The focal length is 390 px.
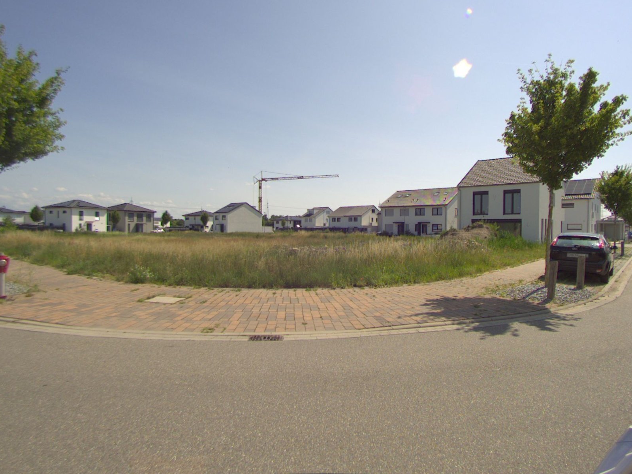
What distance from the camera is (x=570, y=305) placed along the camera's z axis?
8164mm

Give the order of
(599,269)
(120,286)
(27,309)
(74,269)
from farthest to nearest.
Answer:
(74,269)
(599,269)
(120,286)
(27,309)

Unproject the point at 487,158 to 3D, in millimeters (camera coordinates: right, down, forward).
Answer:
(20116, -8908, 45325)

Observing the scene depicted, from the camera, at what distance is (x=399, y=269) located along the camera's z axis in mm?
11323

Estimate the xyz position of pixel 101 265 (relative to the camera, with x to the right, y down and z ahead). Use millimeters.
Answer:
(-7026, 904, 13090)

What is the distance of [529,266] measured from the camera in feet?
50.1

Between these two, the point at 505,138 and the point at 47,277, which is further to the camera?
the point at 47,277

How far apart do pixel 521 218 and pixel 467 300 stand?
33.8 metres

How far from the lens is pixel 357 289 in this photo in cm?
969

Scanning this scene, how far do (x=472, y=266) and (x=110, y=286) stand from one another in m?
11.0

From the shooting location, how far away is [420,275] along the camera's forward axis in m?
11.2

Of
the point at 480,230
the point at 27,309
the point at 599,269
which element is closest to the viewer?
the point at 27,309

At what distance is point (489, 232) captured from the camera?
3145 centimetres

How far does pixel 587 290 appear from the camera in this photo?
31.5ft

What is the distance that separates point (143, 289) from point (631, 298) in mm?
11505

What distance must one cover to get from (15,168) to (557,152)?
43.2 ft

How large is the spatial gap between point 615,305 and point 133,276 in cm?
1161

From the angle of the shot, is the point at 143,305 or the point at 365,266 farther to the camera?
the point at 365,266

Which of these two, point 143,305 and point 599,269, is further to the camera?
point 599,269

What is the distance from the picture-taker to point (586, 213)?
5429 centimetres

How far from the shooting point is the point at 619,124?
922 cm

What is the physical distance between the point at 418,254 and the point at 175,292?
8608 millimetres

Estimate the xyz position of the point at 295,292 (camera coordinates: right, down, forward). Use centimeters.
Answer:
(-47, 125, 926)
